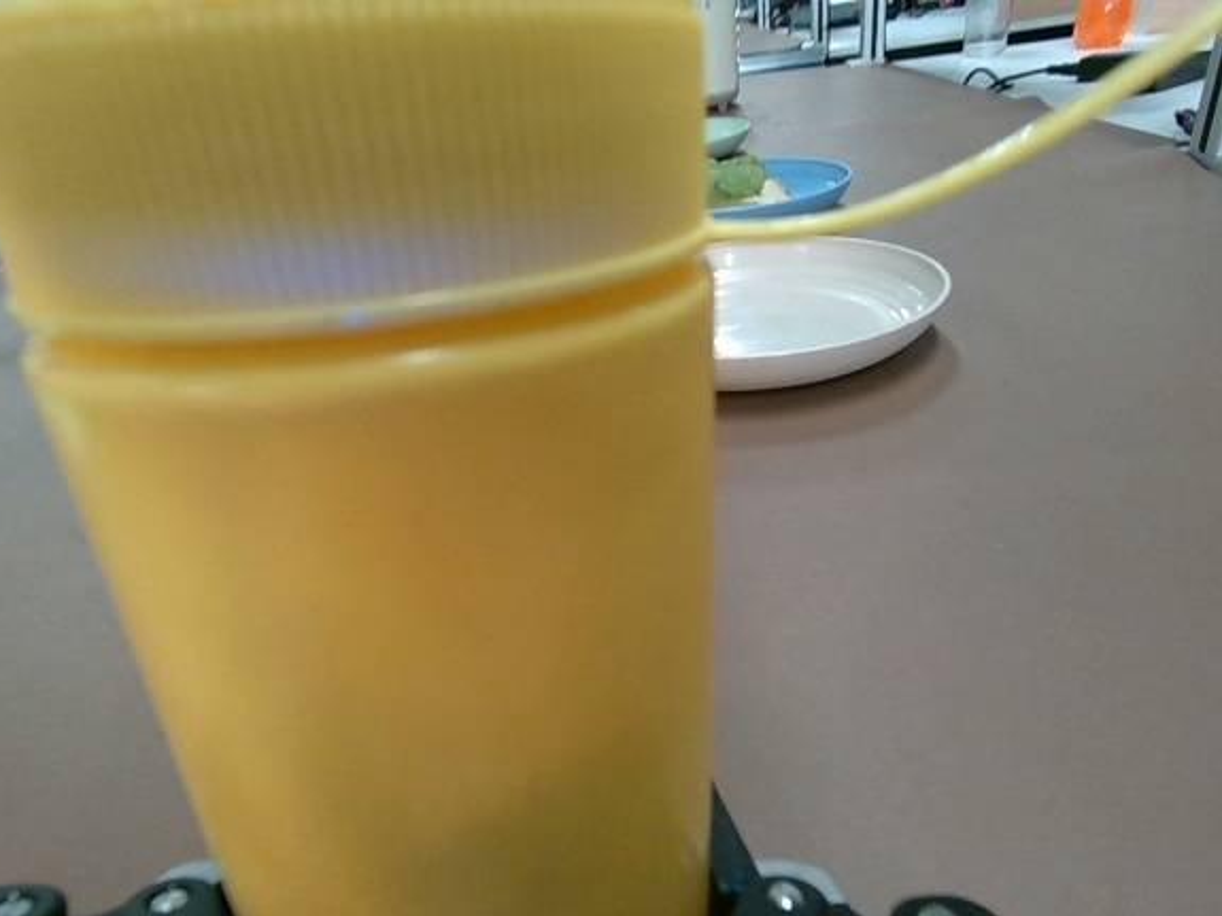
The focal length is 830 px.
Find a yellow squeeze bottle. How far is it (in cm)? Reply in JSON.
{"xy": [358, 281], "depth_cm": 6.6}
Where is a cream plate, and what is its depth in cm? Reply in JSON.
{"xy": [812, 309], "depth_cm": 45.1}
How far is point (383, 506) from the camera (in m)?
0.070
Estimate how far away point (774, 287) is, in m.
0.489
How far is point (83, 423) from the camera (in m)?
0.071
